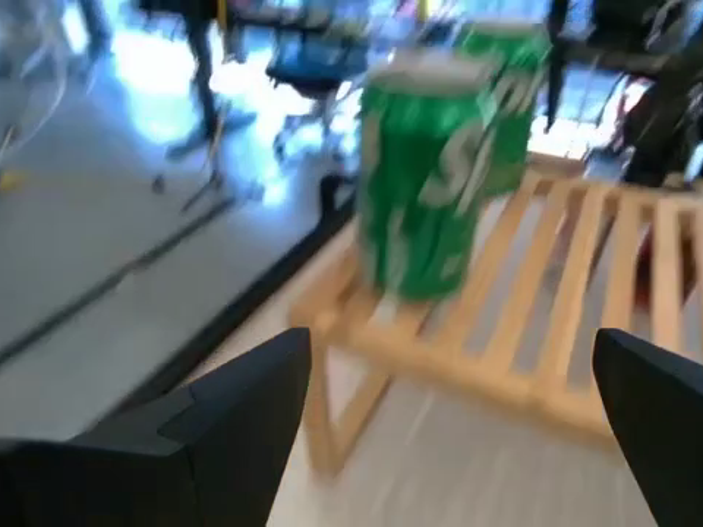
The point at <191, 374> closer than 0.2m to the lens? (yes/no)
no
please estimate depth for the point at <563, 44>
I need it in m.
That's 0.44m.
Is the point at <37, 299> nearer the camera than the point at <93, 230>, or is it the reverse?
Should be the point at <37, 299>.
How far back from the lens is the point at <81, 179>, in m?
2.68m or so.
